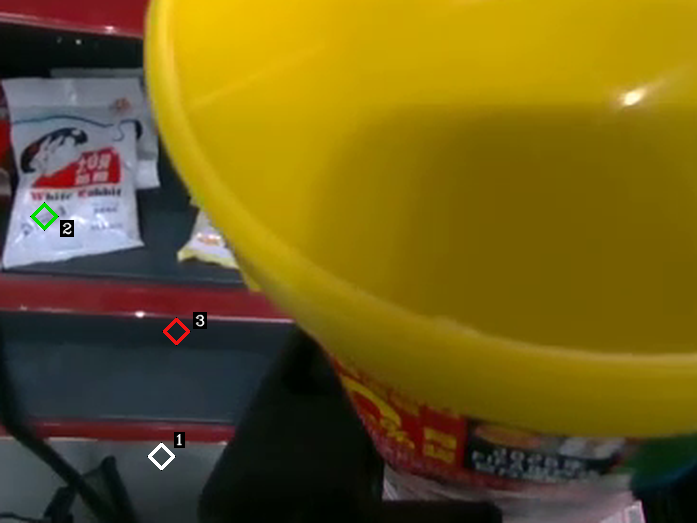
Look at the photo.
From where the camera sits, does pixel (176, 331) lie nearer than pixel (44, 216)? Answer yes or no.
No.
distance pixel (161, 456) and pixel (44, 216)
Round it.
20 in.
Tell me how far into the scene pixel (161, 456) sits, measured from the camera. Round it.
41 in.
